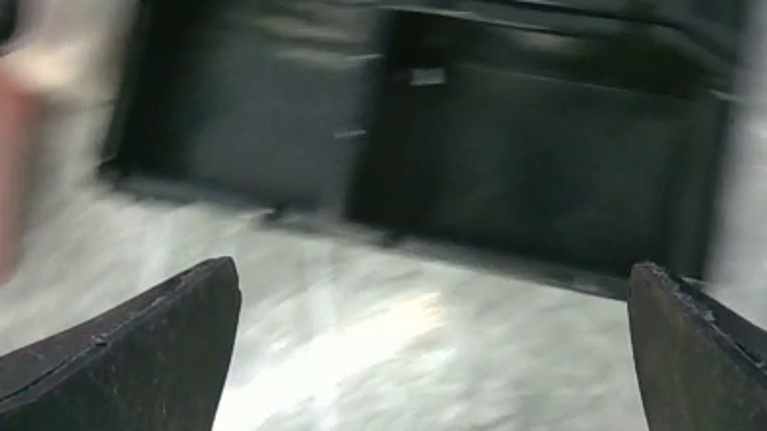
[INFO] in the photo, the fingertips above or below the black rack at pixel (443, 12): below
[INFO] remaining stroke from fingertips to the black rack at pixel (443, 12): 8.1 in
